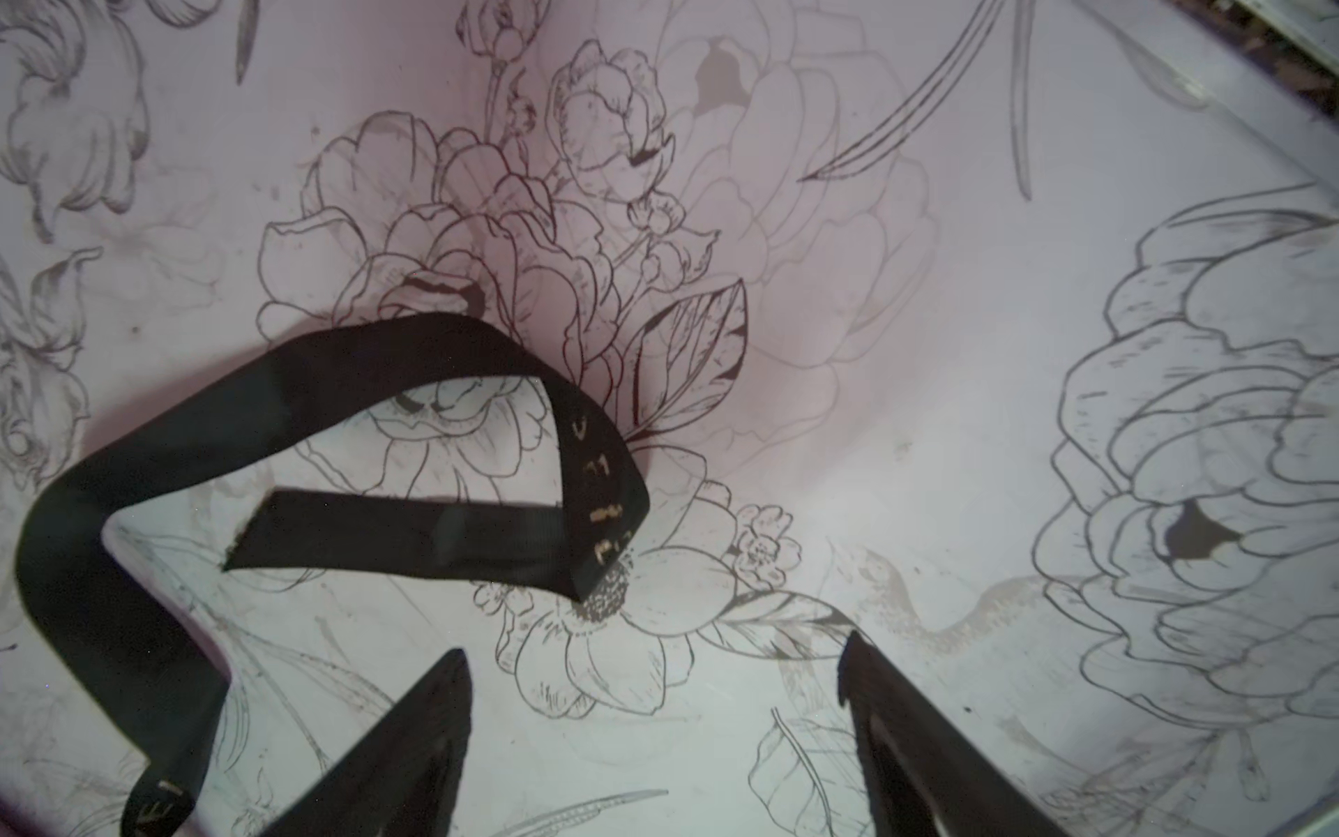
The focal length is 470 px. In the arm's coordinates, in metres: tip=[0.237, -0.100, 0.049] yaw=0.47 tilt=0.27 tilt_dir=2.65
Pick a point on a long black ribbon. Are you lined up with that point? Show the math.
Long black ribbon: at (132, 655)
Where the gripper would land: (675, 556)
Offset right in the image ≈ -0.180 m
Offset up in the image ≈ -0.042 m
Image right, in the arm's axes = (cos(yaw), sin(yaw)) = (cos(0.47), sin(0.47)) = (0.892, 0.453)
Image up, in the arm's axes = (-sin(yaw), cos(yaw)) = (-0.453, 0.892)
Move = offset right * image right + offset up * image up = -0.180 * (0.892, 0.453) + (-0.042) * (-0.453, 0.892) = (-0.142, -0.119) m
Goal = tip + move = (0.237, -0.100) + (-0.142, -0.119) = (0.095, -0.219) m
Distance to move = sqrt((-0.142)^2 + (-0.119)^2) = 0.185 m
Lined up (within 0.02 m)? 0.185 >= 0.02, so no
